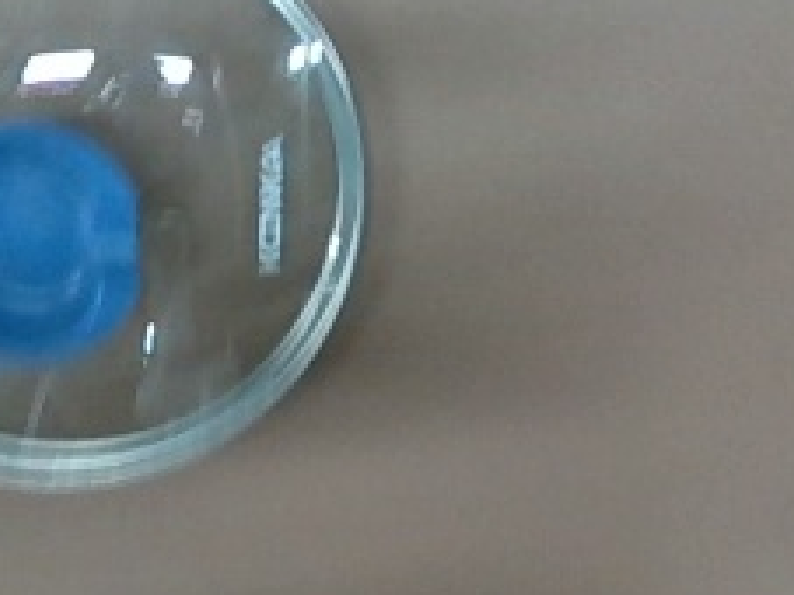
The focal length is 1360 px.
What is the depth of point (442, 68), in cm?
38.5
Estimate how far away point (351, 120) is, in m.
0.382
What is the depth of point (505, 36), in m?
0.385
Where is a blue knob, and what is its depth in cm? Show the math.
Location: (22, 208)
Edge pixels: (20, 124), (20, 358)
Size in pixels = 358 - 124 = 234 px
Physical size ≈ 5.9 cm
Depth = focal length · physical size / size in pixels = 1360 · 5.9 / 234 = 34.3 cm
